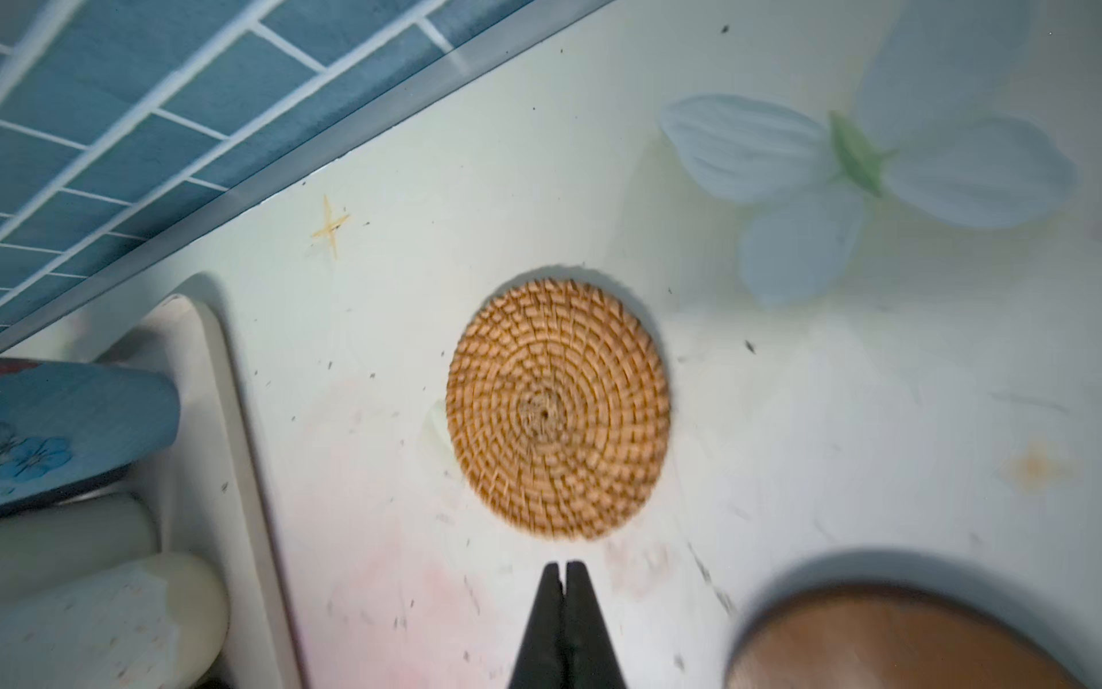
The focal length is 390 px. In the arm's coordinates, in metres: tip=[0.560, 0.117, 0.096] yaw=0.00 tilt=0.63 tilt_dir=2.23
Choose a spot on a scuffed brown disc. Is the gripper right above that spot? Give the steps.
Scuffed brown disc: pixel (557, 379)
Where the gripper would land: (626, 493)
Error right in the image ≈ -0.031 m
Error up in the image ≈ 0.044 m
Image right, in the arm's axes = (cos(yaw), sin(yaw)) = (cos(0.00), sin(0.00)) = (1.000, 0.000)
Image up, in the arm's axes = (-sin(yaw), cos(yaw)) = (0.000, 1.000)
Move = error right · image right + error up · image up = -0.031 · (1.000, 0.000) + 0.044 · (0.000, 1.000) = (-0.031, 0.044) m
Target = tip + move = (0.560, 0.117) + (-0.031, 0.044) = (0.529, 0.161) m
Length of the move = √((-0.031)² + 0.044²) = 0.054 m
Lined up (within 0.02 m)? 0.054 ≥ 0.02, so no
